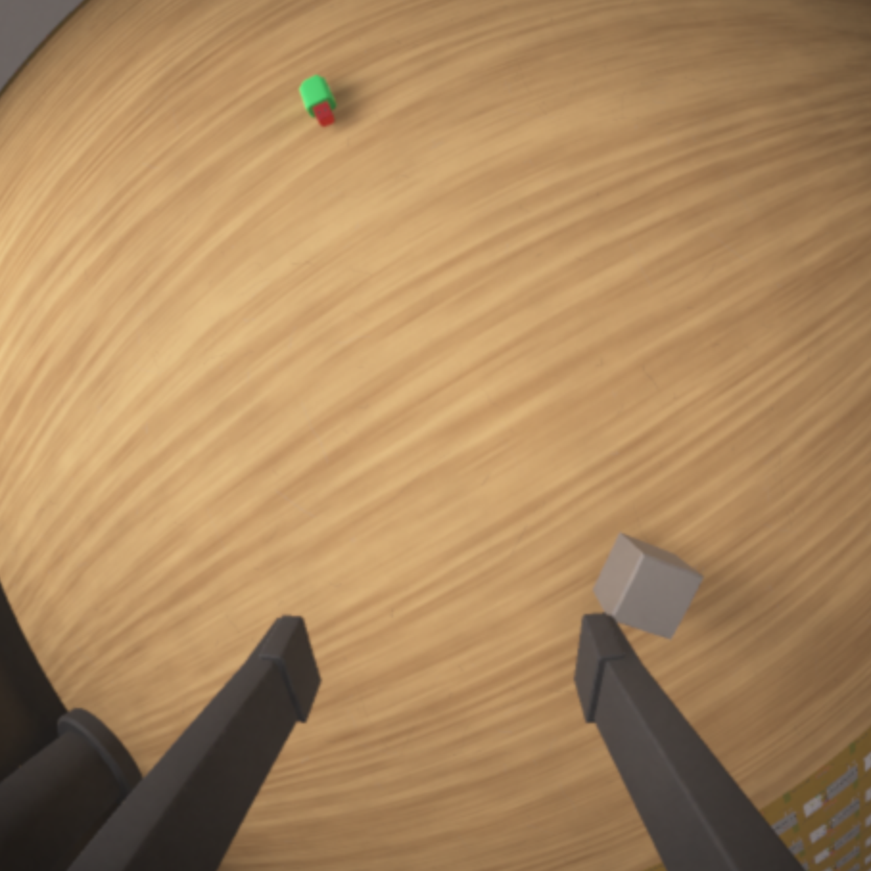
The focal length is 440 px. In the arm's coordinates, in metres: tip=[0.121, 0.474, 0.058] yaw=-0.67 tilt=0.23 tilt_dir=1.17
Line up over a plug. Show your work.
Plug: at (319, 98)
Spot straight below the gripper: (463, 573)
Gap right in the image ≈ -0.068 m
Gap up in the image ≈ 0.232 m
Image right, in the arm's axes = (cos(yaw), sin(yaw)) = (cos(-0.67), sin(-0.67)) = (0.784, -0.621)
Image up, in the arm's axes = (-sin(yaw), cos(yaw)) = (0.621, 0.784)
Move = gap right × image right + gap up × image up = -0.068 × (0.784, -0.621) + 0.232 × (0.621, 0.784) = (0.091, 0.224) m
Goal = tip + move = (0.121, 0.474) + (0.091, 0.224) = (0.212, 0.698) m
Length of the move = √(0.091² + 0.224²) = 0.242 m
Already lined up (within 0.02 m)? 0.242 ≥ 0.02, so no
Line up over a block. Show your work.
Block: at (645, 586)
Spot straight below the gripper: (463, 573)
Gap right in the image ≈ 0.070 m
Gap up in the image ≈ 0.004 m
Image right, in the arm's axes = (cos(yaw), sin(yaw)) = (cos(-0.67), sin(-0.67)) = (0.784, -0.621)
Image up, in the arm's axes = (-sin(yaw), cos(yaw)) = (0.621, 0.784)
Move = gap right × image right + gap up × image up = 0.070 × (0.784, -0.621) + 0.004 × (0.621, 0.784) = (0.057, -0.040) m
Goal = tip + move = (0.121, 0.474) + (0.057, -0.040) = (0.178, 0.434) m
Length of the move = √(0.057² + (-0.040)²) = 0.070 m
Already lined up (within 0.02 m)? 0.070 ≥ 0.02, so no
